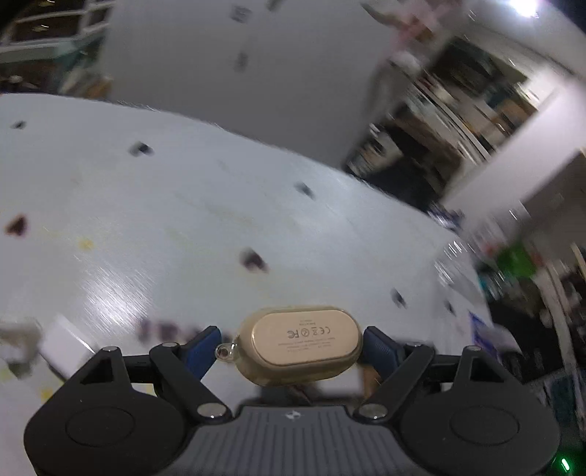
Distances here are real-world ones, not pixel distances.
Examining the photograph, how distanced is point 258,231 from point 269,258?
3.9 cm

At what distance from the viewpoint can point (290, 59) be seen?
749mm

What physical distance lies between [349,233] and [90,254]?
0.36 m

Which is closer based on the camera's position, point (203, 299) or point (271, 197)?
point (203, 299)

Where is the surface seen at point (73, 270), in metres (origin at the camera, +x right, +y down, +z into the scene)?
(-0.214, 0.003, 0.205)

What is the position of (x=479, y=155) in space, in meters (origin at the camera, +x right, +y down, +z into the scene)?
(1.364, -0.813, 1.517)

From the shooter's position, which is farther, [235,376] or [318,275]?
[318,275]

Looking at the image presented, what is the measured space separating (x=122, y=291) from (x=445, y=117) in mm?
2581

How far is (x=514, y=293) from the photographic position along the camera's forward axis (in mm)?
1244

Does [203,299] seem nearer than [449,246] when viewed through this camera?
Yes

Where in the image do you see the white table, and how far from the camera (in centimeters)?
(184, 220), 29.5 centimeters

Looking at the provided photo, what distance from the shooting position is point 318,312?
5.33 inches

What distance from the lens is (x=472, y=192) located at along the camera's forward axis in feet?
5.13

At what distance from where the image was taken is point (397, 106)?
90.2cm

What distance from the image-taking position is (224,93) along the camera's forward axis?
844 mm

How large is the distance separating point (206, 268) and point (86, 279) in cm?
12.9

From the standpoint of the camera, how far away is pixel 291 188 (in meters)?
0.41

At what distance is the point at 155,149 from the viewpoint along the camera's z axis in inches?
12.83
